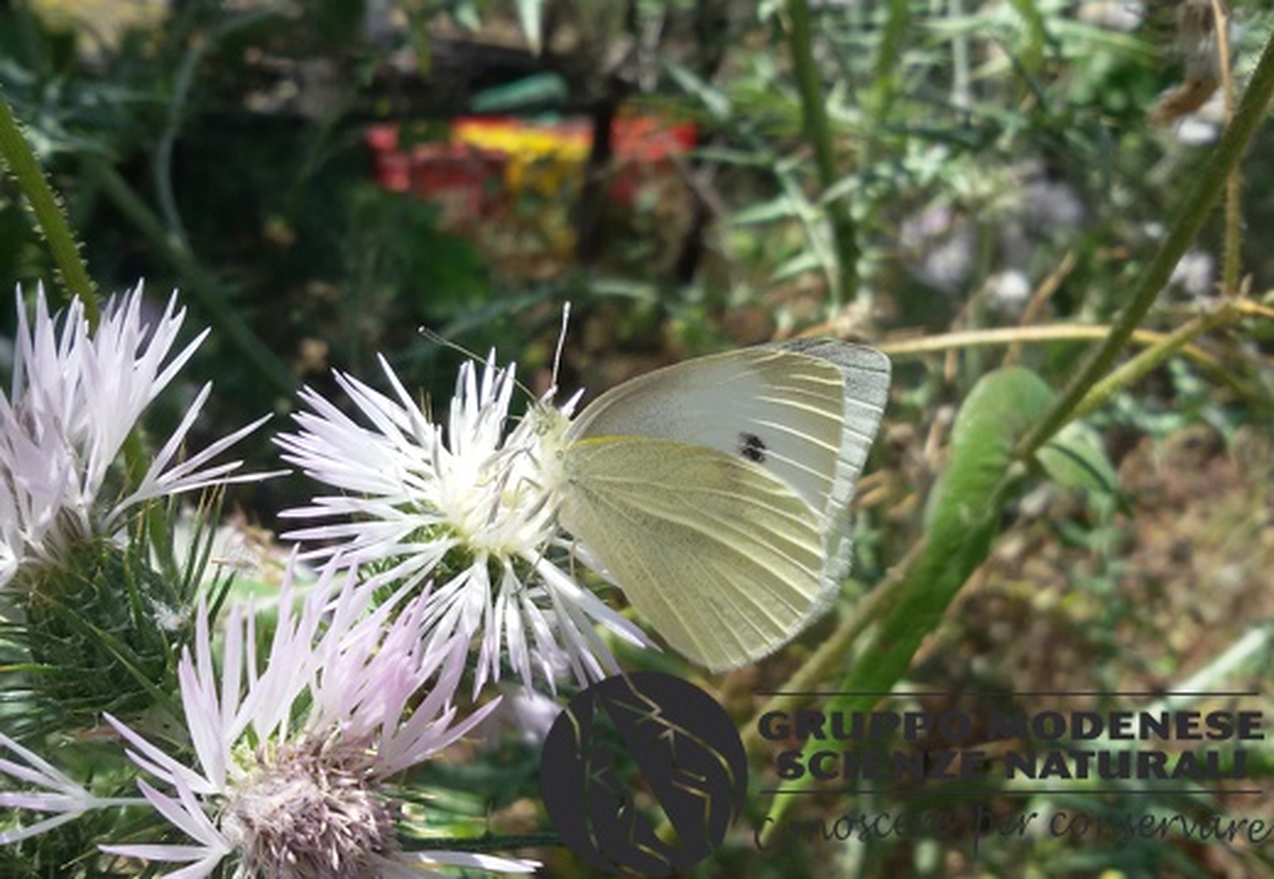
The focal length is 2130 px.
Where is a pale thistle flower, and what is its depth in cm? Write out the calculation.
Location: (454, 522)
Edge pixels: (307, 390), (606, 669)
Size in the image = sqrt((606 - 307)**2 + (669 - 390)**2) = 409 px
Real size ~ 3.4 cm
Depth = focal length * real size / size in the image = 2130 * 3.4 / 409 = 17.7 cm
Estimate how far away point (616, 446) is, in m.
0.191
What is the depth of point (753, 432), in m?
0.199
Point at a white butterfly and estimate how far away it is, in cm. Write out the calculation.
Location: (723, 490)
Edge pixels: (616, 581), (880, 353)
Size in the image = sqrt((880 - 616)**2 + (581 - 353)**2) = 349 px
Real size ~ 3.2 cm
Depth = focal length * real size / size in the image = 2130 * 3.2 / 349 = 19.5 cm
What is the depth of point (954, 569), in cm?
20.6
